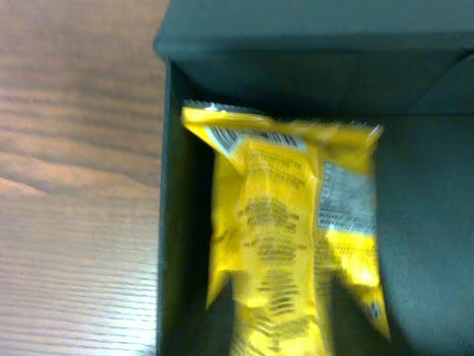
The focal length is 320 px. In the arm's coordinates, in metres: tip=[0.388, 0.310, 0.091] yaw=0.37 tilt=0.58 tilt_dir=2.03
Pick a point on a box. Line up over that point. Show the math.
Box: pixel (469, 73)
Going straight down, the gripper lands at: (288, 259)
Gap right in the image ~ 0.082 m
Gap up in the image ~ 0.086 m
Image right, in the arm's axes = (cos(yaw), sin(yaw)) = (cos(0.37), sin(0.37)) = (0.932, 0.362)
Image up, in the arm's axes = (-sin(yaw), cos(yaw)) = (-0.362, 0.932)
Move = gap right * image right + gap up * image up = 0.082 * (0.932, 0.362) + 0.086 * (-0.362, 0.932) = (0.045, 0.110) m
Goal = tip + move = (0.388, 0.310) + (0.045, 0.110) = (0.433, 0.420) m
Length of the move = sqrt(0.045**2 + 0.110**2) = 0.119 m
Lined up before the move (within 0.02 m)? 0.119 >= 0.02, so no
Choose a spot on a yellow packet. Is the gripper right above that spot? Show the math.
Yellow packet: pixel (274, 157)
Going straight down, the gripper lands at: (288, 259)
Gap right in the image ~ -0.005 m
Gap up in the image ~ 0.049 m
Image right, in the arm's axes = (cos(yaw), sin(yaw)) = (cos(0.37), sin(0.37)) = (0.932, 0.362)
Image up, in the arm's axes = (-sin(yaw), cos(yaw)) = (-0.362, 0.932)
Move = gap right * image right + gap up * image up = -0.005 * (0.932, 0.362) + 0.049 * (-0.362, 0.932) = (-0.022, 0.044) m
Goal = tip + move = (0.388, 0.310) + (-0.022, 0.044) = (0.366, 0.354) m
Length of the move = sqrt((-0.022)**2 + 0.044**2) = 0.049 m
Lined up (within 0.02 m)? 0.049 >= 0.02, so no
